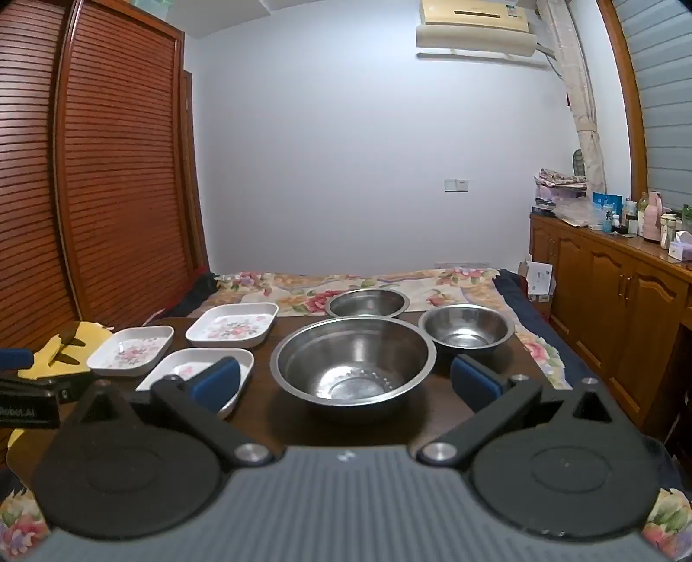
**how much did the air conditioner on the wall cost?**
can't tell from the photo

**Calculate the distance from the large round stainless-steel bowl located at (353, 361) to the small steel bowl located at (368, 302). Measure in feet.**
about 0.5 feet

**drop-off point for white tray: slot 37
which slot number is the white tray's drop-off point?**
slot 37

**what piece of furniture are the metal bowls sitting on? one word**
table

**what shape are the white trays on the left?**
rectangular with rounded corners

